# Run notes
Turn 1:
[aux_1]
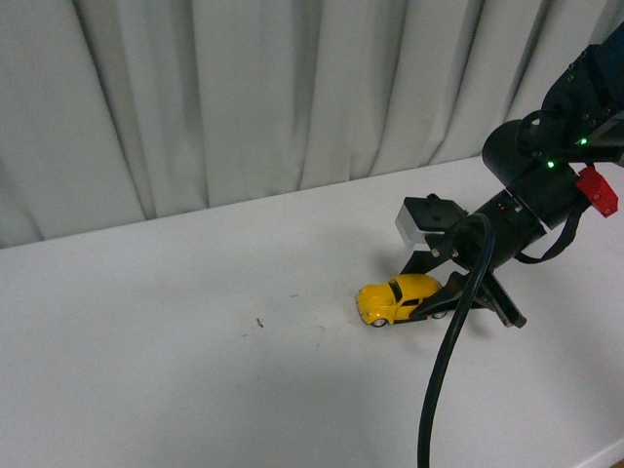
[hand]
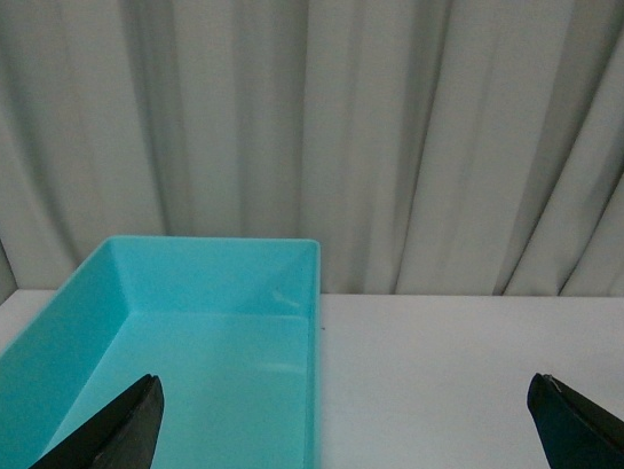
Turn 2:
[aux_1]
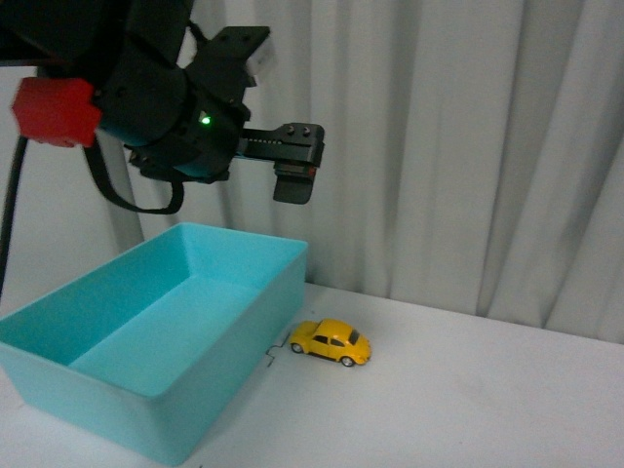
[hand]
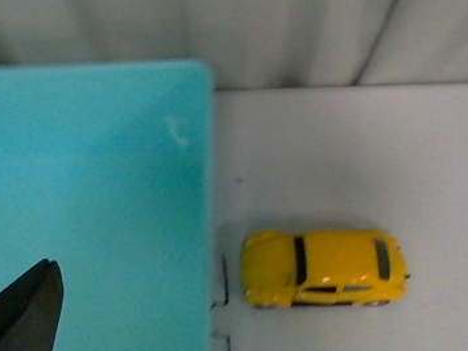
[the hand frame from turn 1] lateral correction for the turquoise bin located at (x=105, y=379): 0.21 m to the left.
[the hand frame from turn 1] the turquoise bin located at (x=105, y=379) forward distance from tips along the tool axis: 0.28 m.
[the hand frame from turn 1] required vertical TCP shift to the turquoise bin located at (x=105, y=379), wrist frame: 0.25 m down.
